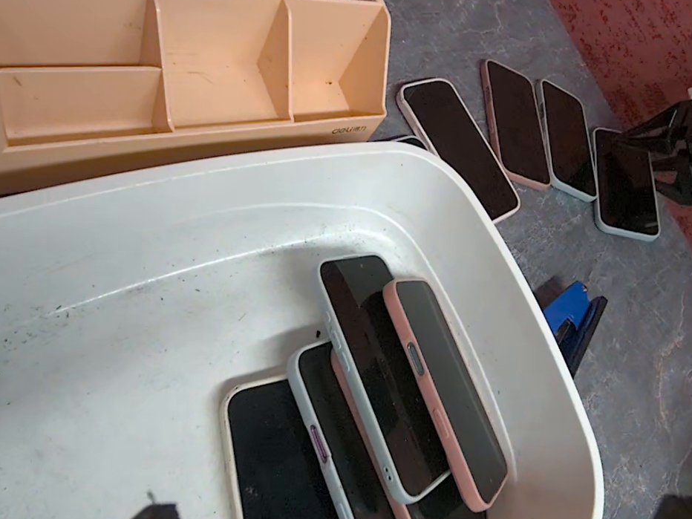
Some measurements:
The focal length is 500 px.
<question>Depth of the surface at (416,56) from the viewer?
(A) 104 cm
(B) 208 cm
(C) 52 cm</question>
<answer>(C)</answer>
<question>Depth of the surface at (603,327) from the viewer?
(A) 10 cm
(B) 22 cm
(C) 5 cm
(D) 48 cm</question>
<answer>(D)</answer>
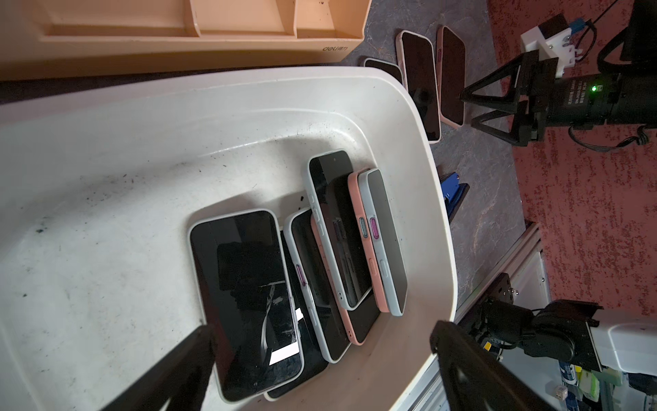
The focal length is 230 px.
<question>Depth of the surface at (263,72) from the viewer?
(A) 28 cm
(B) 15 cm</question>
<answer>(B)</answer>
<question>Depth of the surface at (538,363) from the viewer?
(A) 81 cm
(B) 57 cm</question>
<answer>(B)</answer>
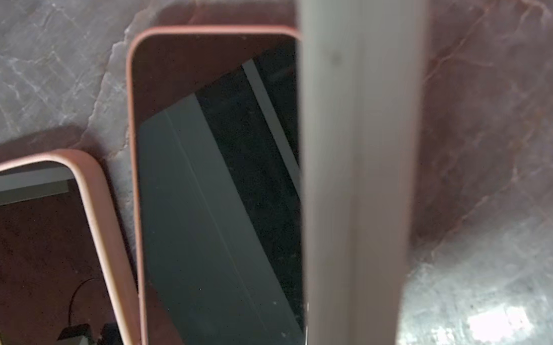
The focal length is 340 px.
<question>Depth of the surface at (3,146) from the viewer?
(A) 40 cm
(B) 19 cm</question>
<answer>(B)</answer>
<question>Depth of the surface at (59,317) from the viewer?
(A) 8 cm
(B) 18 cm
(C) 12 cm</question>
<answer>(B)</answer>
